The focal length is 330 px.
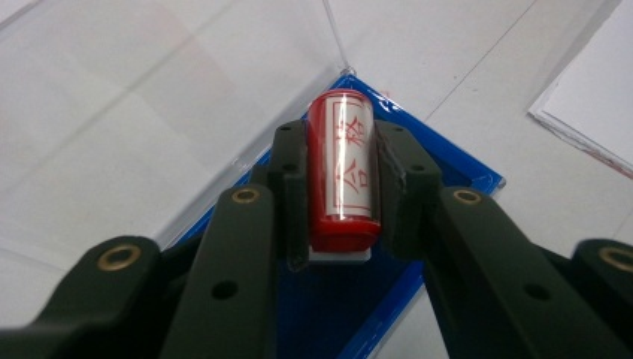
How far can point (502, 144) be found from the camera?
15.2 centimetres

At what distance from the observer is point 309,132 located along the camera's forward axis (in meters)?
0.110

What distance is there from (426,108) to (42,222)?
0.194 meters

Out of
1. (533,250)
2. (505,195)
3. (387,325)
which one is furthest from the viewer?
(505,195)

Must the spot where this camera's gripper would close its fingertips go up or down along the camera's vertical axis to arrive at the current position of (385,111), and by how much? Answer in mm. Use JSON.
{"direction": "up", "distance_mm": 26}

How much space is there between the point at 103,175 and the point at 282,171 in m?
0.123

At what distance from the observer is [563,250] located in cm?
13.4

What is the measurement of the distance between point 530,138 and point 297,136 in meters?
0.118

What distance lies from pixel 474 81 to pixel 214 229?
15.3cm

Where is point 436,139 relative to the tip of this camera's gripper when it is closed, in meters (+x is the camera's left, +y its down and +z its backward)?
(-0.046, -0.012, -0.030)

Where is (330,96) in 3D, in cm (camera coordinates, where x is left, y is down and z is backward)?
(-0.5, -2.8, -10.8)

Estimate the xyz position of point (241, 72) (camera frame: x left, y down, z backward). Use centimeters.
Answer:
(4.1, -5.8, -17.6)

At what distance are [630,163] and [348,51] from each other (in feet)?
0.460

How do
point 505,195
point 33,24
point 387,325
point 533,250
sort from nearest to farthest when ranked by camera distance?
point 533,250 < point 387,325 < point 505,195 < point 33,24

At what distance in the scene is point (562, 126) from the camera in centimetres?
14.9

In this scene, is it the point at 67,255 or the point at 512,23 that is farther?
the point at 512,23

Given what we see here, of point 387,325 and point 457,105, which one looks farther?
point 457,105

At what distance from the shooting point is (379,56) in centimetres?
17.4

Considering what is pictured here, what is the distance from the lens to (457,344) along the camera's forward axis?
0.067 m

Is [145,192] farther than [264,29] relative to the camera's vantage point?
No

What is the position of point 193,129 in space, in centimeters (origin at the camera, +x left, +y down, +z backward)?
(6.3, -2.6, -16.6)

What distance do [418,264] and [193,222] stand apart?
100mm

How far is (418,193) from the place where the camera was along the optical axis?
0.273 feet

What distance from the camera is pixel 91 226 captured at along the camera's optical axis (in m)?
0.152

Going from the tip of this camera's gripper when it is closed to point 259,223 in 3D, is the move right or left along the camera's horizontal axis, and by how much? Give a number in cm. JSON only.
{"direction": "left", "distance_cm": 1.7}

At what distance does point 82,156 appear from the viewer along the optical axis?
165mm

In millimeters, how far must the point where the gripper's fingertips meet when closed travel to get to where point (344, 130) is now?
13
